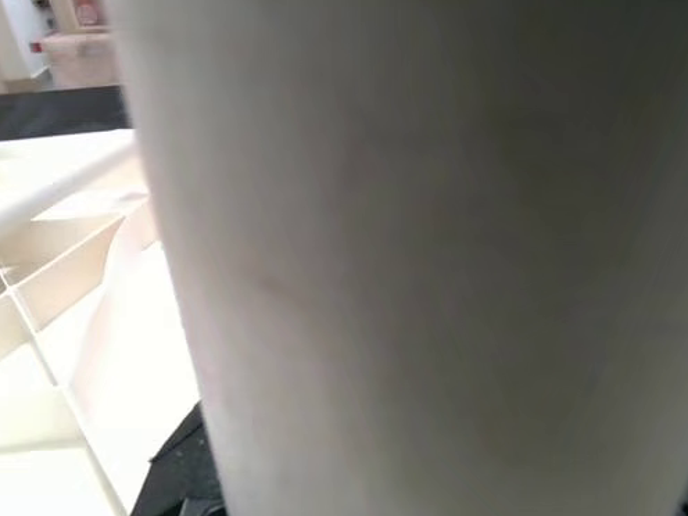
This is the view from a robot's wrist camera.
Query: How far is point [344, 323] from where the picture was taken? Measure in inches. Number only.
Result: 2.1
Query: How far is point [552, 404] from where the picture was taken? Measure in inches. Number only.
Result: 2.1
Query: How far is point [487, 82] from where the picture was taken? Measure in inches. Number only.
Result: 1.7
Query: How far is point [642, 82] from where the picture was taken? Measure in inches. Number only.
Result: 1.7
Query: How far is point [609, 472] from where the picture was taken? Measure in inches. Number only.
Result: 2.3
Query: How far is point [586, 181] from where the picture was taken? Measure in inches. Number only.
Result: 1.8
